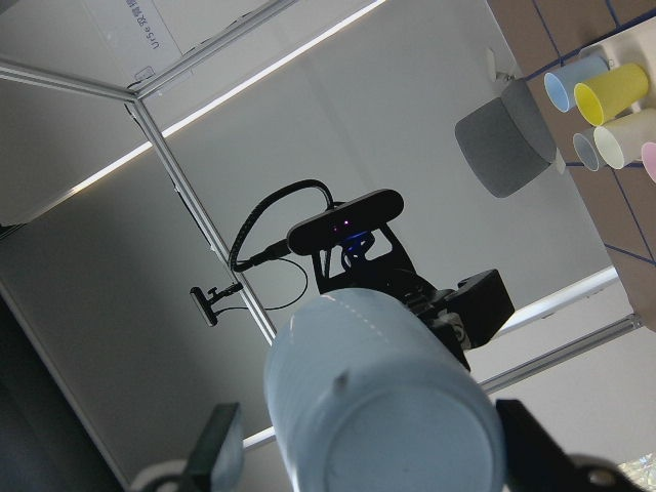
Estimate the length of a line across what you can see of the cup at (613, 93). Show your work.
Physical size ≈ 6.3 cm
Opposite edges: (605, 73), (620, 111)
Size in pixels = √((620 - 605)² + (111 - 73)²) = 41 px
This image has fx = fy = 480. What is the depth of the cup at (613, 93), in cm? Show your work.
Depth = focal length · physical size / size in pixels = 480 · 6.3 / 41 = 73.8 cm
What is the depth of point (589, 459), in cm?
11.1
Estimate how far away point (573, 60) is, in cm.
91.1
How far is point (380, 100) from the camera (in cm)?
239.2
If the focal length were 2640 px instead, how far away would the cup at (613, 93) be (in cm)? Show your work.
Depth = focal length · physical size / size in pixels = 2640 · 6.3 / 41 = 405.7 cm
